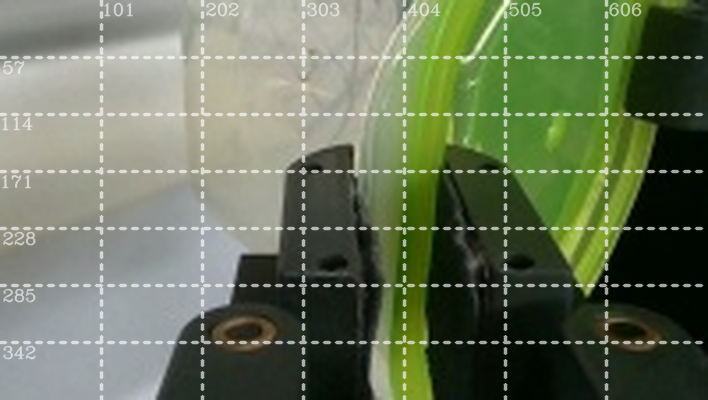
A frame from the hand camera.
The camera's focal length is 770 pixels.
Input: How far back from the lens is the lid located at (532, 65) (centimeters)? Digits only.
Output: 16.2
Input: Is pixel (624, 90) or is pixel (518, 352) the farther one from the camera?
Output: pixel (624, 90)
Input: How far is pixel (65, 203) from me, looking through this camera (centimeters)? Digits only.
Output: 33.4
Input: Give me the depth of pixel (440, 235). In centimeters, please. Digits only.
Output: 9.7
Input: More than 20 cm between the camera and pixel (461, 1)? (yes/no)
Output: No.
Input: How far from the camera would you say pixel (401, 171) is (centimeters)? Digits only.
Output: 10.1
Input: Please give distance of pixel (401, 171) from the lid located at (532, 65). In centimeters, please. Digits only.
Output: 7.3
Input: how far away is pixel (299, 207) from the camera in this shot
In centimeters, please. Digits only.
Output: 9.2
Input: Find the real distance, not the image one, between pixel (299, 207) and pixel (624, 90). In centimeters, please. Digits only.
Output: 10.1
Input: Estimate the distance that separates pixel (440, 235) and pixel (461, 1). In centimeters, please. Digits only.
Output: 3.0
